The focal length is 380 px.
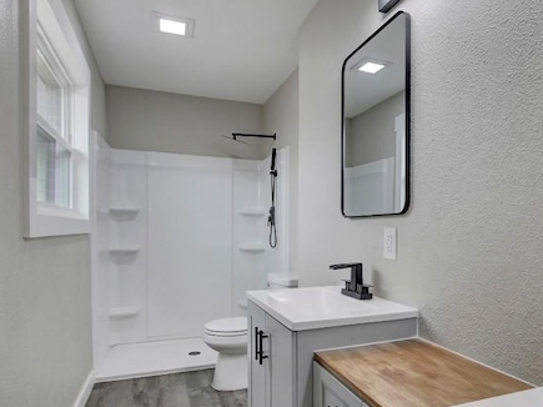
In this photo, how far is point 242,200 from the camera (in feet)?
14.0

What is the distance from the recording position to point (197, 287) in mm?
4082

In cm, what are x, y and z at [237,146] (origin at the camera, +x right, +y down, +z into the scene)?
(-36, -63, 436)

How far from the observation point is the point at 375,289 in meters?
1.66

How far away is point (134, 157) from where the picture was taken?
3963 millimetres

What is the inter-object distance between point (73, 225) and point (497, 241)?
2160mm

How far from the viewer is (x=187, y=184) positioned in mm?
4127

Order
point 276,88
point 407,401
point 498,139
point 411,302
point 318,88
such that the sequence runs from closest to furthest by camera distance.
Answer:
point 407,401 → point 498,139 → point 411,302 → point 318,88 → point 276,88

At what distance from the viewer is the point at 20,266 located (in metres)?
1.49

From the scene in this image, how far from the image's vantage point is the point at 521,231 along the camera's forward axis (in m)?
0.95

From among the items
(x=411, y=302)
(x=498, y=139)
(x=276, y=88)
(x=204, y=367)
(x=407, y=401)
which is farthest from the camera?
(x=276, y=88)

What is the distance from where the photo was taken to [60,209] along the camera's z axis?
2.35m

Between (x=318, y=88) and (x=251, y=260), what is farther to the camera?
(x=251, y=260)

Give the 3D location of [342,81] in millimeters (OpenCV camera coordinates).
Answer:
(379, -637, 1989)

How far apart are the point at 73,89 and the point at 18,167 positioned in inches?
61.4

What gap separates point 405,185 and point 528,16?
2.18ft

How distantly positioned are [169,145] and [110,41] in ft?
4.11

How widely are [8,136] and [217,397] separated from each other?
6.81ft

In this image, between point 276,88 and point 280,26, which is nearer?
point 280,26

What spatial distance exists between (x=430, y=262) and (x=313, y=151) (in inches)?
50.0

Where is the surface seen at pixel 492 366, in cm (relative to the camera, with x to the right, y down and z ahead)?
(63, 46, 102)

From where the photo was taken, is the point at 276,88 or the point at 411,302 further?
the point at 276,88

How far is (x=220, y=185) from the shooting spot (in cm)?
421
